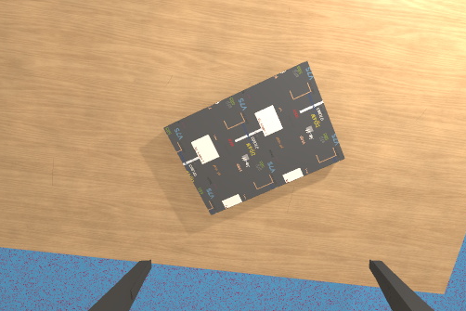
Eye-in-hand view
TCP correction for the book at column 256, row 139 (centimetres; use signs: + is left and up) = [+0.4, +1.0]
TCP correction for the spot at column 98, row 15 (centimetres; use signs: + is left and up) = [+22.4, +18.3]
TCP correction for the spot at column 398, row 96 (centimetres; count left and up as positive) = [-21.0, +7.2]
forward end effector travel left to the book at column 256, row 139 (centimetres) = 28.9
